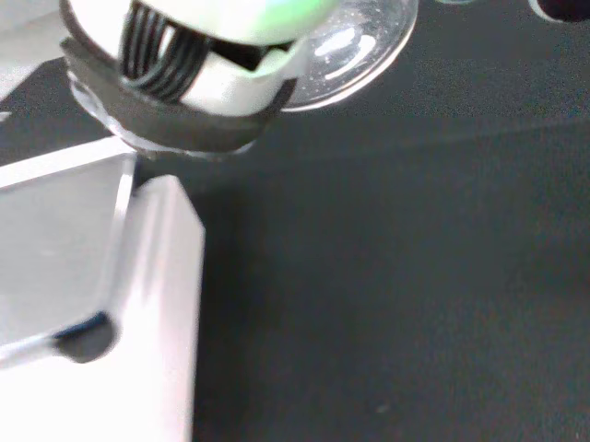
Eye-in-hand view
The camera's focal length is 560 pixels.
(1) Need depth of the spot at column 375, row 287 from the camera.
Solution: Around 318 millimeters
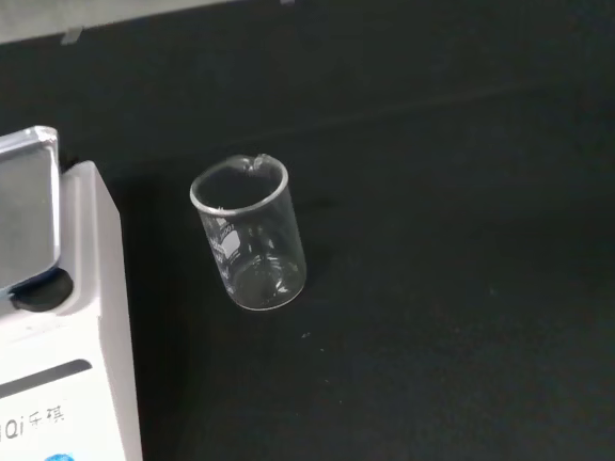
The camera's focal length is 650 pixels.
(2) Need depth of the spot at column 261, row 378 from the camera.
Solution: Around 337 millimeters
